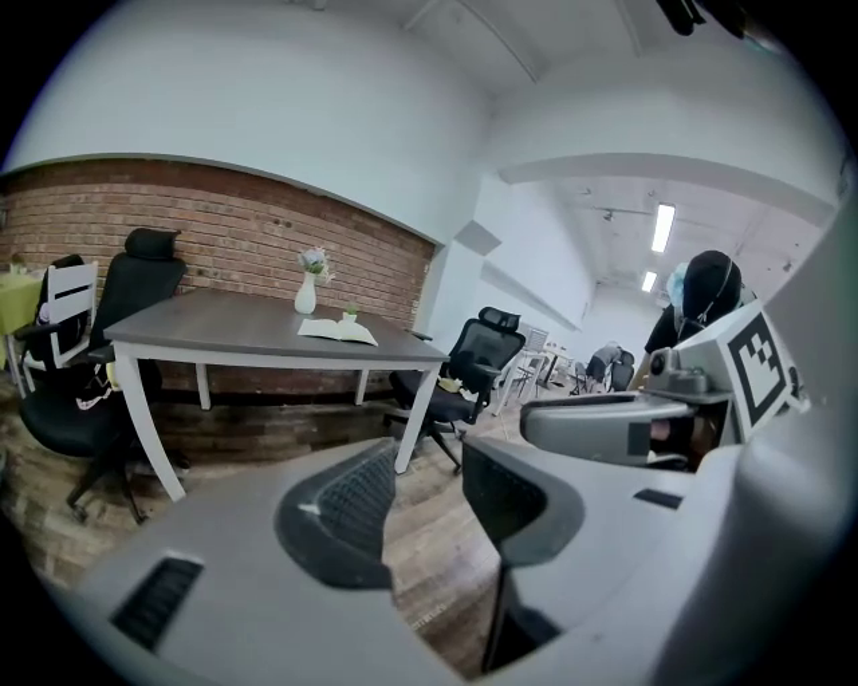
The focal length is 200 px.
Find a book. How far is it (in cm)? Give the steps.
Position in the image: (343, 330)
Endpoints: (301, 325), (370, 334)
Span in pixels = sqrt((370 - 301)**2 + (334 - 325)**2) = 70 px
Real span ~ 29.0 cm
Distance from the camera = focal length * real span / span in pixels = 200 * 29.0 / 70 = 82.9 cm
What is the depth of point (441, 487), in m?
1.059
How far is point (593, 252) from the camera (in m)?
3.616
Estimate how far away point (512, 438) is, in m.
1.866
